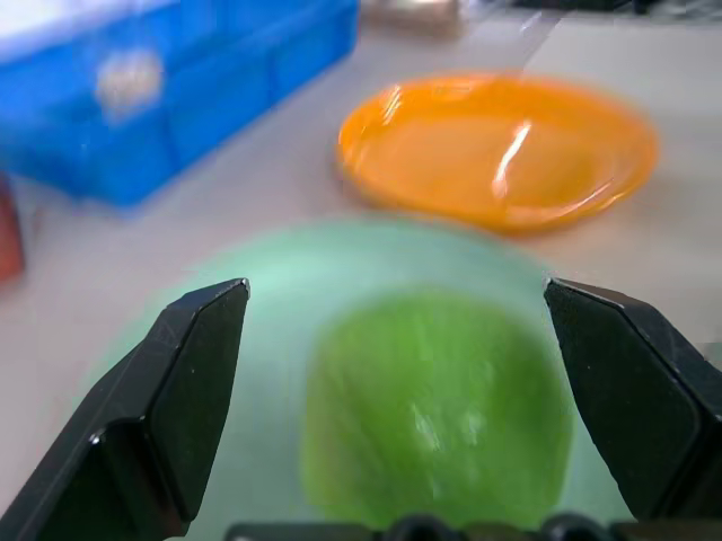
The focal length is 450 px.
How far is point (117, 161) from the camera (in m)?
0.268
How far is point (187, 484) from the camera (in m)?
0.068
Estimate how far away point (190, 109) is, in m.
0.304
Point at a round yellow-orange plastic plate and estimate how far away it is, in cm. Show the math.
Location: (588, 160)
Opposite edges: (340, 153), (657, 153)
Apparent size = 657 - 340 = 317 px
True size ≈ 18.7 cm
Depth = focal length · true size / apparent size = 450 · 18.7 / 317 = 26.5 cm
